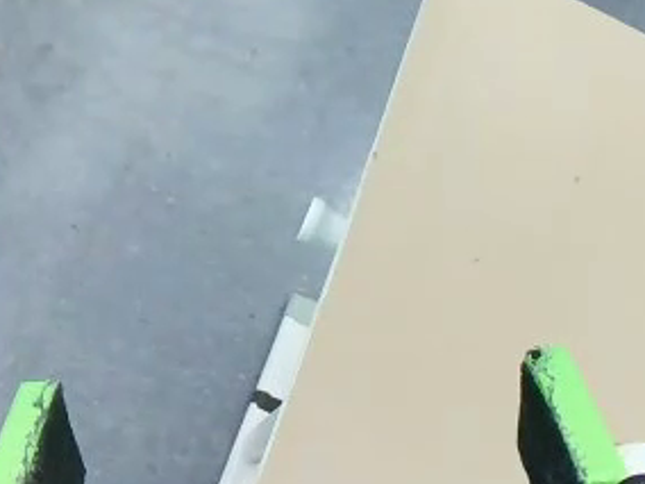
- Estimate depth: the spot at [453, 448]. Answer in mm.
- Estimated at 424mm.
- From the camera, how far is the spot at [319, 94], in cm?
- The camera is 160cm from the spot at [319, 94].
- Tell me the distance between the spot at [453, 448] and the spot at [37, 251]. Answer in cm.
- Around 111cm.
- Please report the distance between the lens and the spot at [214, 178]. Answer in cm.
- Roughly 149cm from the viewpoint.
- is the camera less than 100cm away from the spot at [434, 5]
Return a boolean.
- true
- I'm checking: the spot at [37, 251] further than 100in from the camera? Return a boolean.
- false
